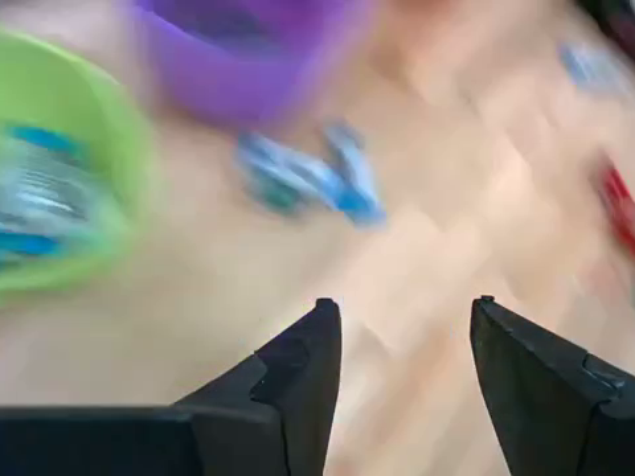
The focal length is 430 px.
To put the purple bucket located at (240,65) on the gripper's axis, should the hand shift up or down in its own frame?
up
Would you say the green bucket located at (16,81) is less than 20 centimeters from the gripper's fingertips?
no
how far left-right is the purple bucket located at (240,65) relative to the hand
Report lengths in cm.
9.3 centimeters left
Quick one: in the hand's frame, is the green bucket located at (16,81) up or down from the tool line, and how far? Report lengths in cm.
6.0 centimeters up
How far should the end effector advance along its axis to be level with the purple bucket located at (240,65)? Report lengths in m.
0.198 meters
